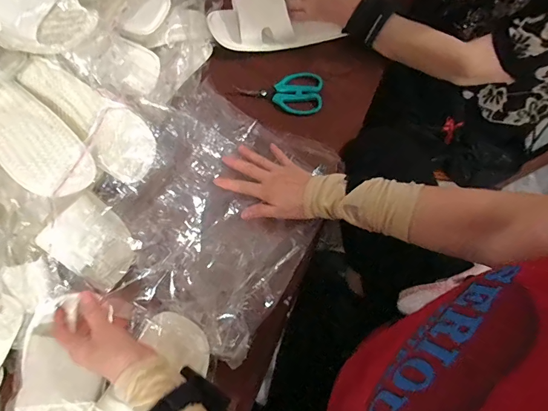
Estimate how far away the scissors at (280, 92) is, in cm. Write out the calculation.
Edge pixels: (235, 88), (323, 88)
Real span across the line of sight ~ 15.6 cm
Span in pixels = 323 - 235 = 88 px
Focal length ~ 370 px
Distance from the camera = focal length * real span / span in pixels = 370 * 15.6 / 88 = 65.6 cm
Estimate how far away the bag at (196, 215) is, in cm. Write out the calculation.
Edge pixels: (247, 116), (138, 319)
Real span across the line of sight ~ 34.7 cm
Span in pixels = sqrt((247 - 138)**2 + (319 - 116)**2) = 230 px
Distance from the camera = focal length * real span / span in pixels = 370 * 34.7 / 230 = 55.8 cm
